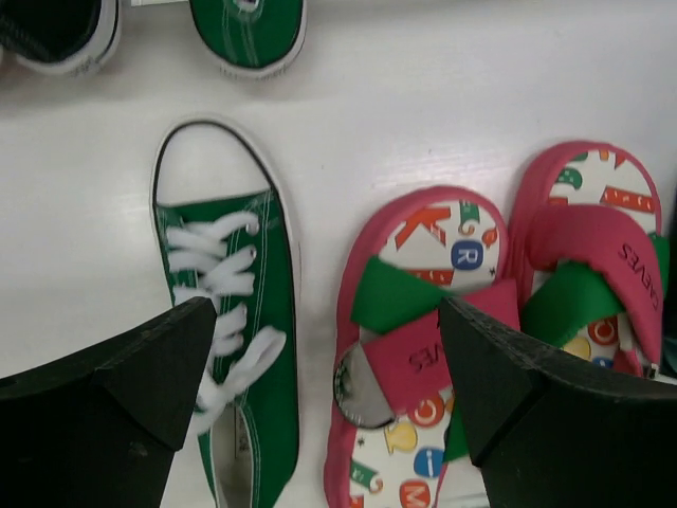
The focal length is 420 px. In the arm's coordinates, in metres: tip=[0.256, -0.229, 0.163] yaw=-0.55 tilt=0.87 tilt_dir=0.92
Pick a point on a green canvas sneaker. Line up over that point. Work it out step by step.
Green canvas sneaker: pixel (229, 249)
Spot straight below the gripper: (310, 276)
Offset right in the image ≈ -0.050 m
Offset up in the image ≈ 0.020 m
Image right, in the arm's axes = (cos(yaw), sin(yaw)) = (cos(-0.55), sin(-0.55)) = (0.853, -0.523)
Image up, in the arm's axes = (-sin(yaw), cos(yaw)) = (0.523, 0.853)
Move = offset right × image right + offset up × image up = -0.050 × (0.853, -0.523) + 0.020 × (0.523, 0.853) = (-0.032, 0.043) m
New position = tip + move = (0.256, -0.229) + (-0.032, 0.043) = (0.224, -0.186) m
Length of the move = √((-0.032)² + 0.043²) = 0.054 m
Lined up before moving (within 0.02 m)? 0.054 ≥ 0.02, so no
